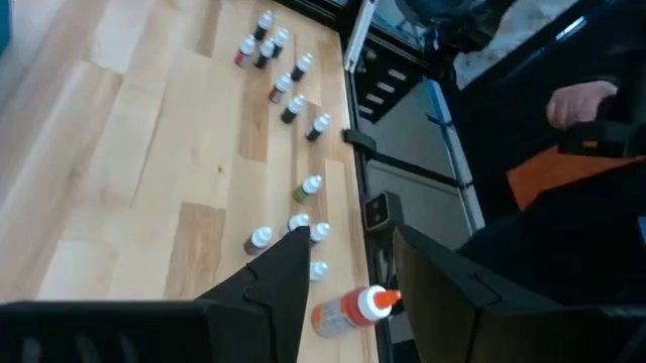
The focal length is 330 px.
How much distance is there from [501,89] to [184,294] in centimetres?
243.8

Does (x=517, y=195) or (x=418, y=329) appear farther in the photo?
(x=517, y=195)

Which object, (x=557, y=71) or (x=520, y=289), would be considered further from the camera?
(x=557, y=71)

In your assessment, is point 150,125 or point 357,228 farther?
point 357,228

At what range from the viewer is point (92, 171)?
0.308 meters

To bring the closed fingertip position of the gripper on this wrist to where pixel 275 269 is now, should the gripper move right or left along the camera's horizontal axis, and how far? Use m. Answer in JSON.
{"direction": "left", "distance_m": 0.021}

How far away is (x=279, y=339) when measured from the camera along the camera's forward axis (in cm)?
6.6

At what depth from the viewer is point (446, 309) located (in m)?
0.069

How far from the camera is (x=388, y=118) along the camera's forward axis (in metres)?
2.200

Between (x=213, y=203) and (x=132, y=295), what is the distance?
116 mm

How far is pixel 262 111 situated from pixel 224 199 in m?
0.153

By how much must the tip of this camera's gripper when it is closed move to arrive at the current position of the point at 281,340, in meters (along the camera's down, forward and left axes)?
(0.013, -0.042, 0.019)

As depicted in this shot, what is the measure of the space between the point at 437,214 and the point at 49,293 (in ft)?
6.391

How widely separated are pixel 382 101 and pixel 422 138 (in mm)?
1579

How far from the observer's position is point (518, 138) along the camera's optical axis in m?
2.022

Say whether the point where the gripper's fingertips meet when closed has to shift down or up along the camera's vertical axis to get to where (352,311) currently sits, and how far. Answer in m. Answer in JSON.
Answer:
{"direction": "down", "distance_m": 0.095}

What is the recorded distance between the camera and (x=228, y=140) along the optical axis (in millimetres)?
405

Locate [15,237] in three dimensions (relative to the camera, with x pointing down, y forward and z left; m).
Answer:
(0.042, 0.257, 0.246)

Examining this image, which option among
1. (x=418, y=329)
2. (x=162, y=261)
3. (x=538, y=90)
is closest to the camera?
(x=418, y=329)

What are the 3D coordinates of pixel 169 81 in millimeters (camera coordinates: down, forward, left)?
(-128, 402, 193)

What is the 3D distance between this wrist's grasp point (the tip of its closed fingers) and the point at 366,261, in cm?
32.9

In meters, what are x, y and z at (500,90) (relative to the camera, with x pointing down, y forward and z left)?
(-0.641, 2.209, -1.190)

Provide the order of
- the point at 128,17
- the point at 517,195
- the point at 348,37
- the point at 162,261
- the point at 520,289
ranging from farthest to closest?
the point at 517,195, the point at 348,37, the point at 128,17, the point at 162,261, the point at 520,289

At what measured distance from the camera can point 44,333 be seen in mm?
35

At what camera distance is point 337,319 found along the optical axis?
1.020 feet

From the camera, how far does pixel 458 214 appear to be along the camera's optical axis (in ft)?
6.892

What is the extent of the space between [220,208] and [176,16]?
0.981ft
